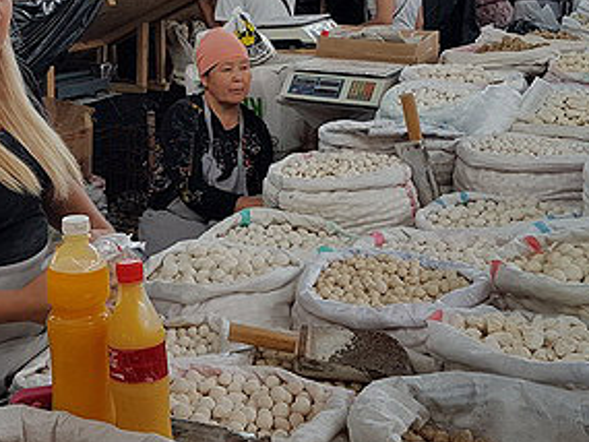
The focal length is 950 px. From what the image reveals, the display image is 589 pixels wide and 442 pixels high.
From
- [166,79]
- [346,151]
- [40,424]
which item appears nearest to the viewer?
[40,424]

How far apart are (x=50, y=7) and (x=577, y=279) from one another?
10.5ft

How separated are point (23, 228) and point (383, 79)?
247 cm

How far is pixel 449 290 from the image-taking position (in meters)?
2.18

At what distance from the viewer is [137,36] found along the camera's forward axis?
6.07 meters

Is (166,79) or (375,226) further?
(166,79)

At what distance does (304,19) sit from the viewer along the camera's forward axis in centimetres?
487

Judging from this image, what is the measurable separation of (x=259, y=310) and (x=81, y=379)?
97cm

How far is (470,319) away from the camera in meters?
1.97

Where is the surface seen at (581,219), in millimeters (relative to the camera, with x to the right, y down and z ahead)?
(694, -7, 2366)

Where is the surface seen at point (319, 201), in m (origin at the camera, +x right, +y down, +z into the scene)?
(0.07, -0.06, 2.76)

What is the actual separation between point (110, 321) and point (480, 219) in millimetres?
1816

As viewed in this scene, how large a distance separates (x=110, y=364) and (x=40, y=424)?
0.13m

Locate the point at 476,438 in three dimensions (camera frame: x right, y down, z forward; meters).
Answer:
(0.32, 0.38, 1.75)

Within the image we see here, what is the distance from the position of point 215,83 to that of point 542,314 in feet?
5.06

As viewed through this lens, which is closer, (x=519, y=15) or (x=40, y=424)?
(x=40, y=424)

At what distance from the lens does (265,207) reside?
2.82 metres

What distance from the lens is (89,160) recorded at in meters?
5.06

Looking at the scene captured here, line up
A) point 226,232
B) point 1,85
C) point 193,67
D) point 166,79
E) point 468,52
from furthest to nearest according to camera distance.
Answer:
point 166,79 > point 468,52 > point 193,67 > point 226,232 > point 1,85

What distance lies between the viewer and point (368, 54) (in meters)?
4.33

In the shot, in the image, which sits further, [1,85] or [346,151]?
[346,151]

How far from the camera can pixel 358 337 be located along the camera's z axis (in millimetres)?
1973

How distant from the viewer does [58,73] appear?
561 centimetres
